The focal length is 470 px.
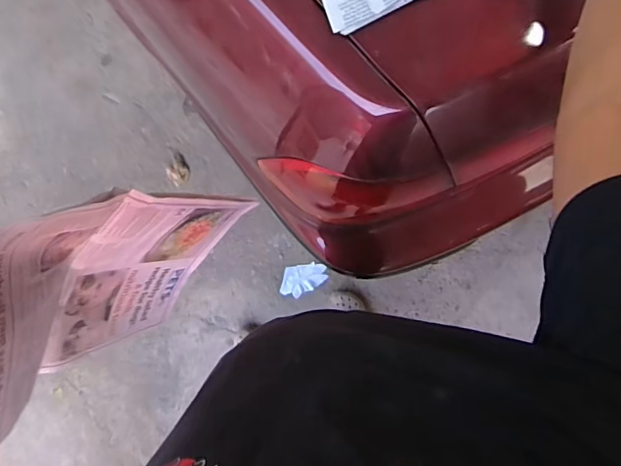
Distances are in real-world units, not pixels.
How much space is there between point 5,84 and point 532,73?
5.590 ft

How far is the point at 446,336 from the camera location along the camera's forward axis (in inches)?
14.02

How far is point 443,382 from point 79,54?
1.670 meters

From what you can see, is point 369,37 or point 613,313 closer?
point 613,313

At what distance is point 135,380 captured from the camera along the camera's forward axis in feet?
4.609

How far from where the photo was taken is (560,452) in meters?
0.215

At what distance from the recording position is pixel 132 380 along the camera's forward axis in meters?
1.405

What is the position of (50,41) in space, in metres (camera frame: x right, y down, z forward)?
(-0.865, -0.635, 1.544)

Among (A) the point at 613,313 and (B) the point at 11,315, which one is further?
(B) the point at 11,315

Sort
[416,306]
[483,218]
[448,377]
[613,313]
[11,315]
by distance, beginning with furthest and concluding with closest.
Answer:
[416,306], [483,218], [11,315], [448,377], [613,313]

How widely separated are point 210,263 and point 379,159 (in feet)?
3.303

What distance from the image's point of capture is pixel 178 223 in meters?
0.663

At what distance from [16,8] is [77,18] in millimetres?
202

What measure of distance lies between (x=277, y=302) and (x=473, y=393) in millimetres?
1181

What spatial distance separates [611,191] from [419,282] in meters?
1.165

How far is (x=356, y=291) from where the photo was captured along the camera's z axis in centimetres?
142.5

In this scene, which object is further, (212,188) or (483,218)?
(212,188)

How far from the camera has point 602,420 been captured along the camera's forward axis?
0.713 ft

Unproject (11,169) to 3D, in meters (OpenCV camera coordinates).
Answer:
(-0.982, -0.207, 1.510)

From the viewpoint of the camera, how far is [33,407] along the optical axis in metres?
1.436

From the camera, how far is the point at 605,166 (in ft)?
0.951

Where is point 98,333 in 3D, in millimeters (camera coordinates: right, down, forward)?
(-324, 154, 699)

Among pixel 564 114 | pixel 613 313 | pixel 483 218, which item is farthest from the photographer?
pixel 483 218
